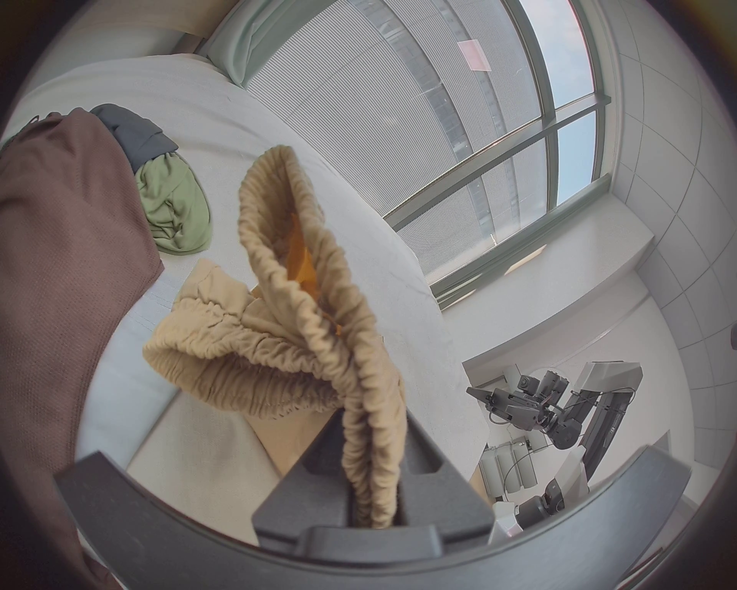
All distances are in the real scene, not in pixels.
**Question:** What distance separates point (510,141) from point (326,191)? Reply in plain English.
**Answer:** Around 145.8 cm.

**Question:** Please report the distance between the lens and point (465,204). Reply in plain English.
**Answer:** 144.2 cm.

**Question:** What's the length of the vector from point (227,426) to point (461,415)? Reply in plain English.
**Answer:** Close to 75.2 cm.

